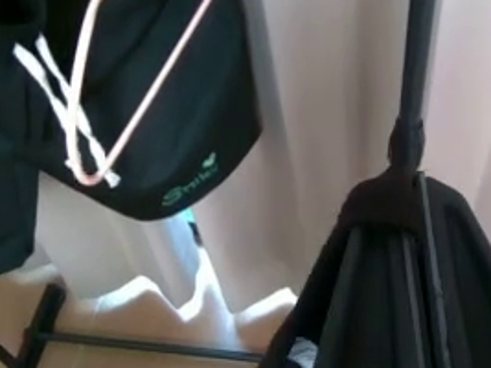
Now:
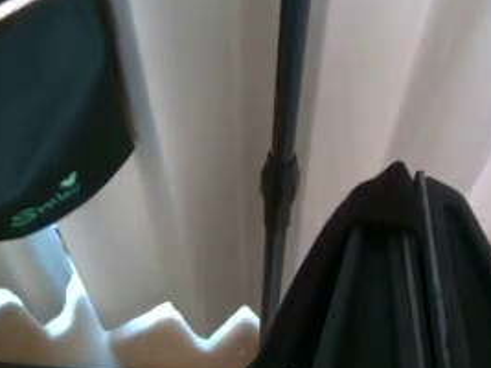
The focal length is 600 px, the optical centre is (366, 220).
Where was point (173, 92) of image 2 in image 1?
[298, 78]
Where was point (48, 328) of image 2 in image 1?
[182, 312]
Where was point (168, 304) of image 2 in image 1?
[287, 289]
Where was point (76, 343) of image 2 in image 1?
[205, 325]
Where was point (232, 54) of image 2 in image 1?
[350, 39]
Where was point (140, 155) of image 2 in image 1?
[266, 142]
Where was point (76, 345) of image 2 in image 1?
[205, 326]
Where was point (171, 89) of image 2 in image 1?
[297, 74]
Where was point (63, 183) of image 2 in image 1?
[204, 163]
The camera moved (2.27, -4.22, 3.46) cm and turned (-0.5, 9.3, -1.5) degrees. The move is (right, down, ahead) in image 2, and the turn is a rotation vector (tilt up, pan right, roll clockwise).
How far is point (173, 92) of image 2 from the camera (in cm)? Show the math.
Same point in image 1: (298, 78)
Lens distortion: small
Without the rotation = (298, 78) rotated by (0.5, -9.3, 1.5) degrees = (200, 65)
Shift in x = 200 - 173 = 27 px
Pixels from centre = 200 - 366 = -166 px
Depth = (focal length · move right - pixels from centre · move ahead) / shift = (600 · 2.27 - (-166) · 3.46) / 27 = (1362 - (-574.36)) / 27 = 1936.36 / 27 = 71.7 cm
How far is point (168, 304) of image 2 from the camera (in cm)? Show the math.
Same point in image 1: (287, 289)
Lens distortion: small
Without the rotation = (287, 289) rotated by (0.5, -9.3, 1.5) degrees = (183, 283)
Shift in y = 283 - 304 = -21 px
Pixels from centre = 283 - 220 = 63 px
Depth = (focal length · move down - pixels from centre · move ahead) / shift = (600 · (-4.22) - 63 · 3.46) / (-21) = (-2532 - 217.98) / (-21) = -2749.98 / (-21) = 131.0 cm
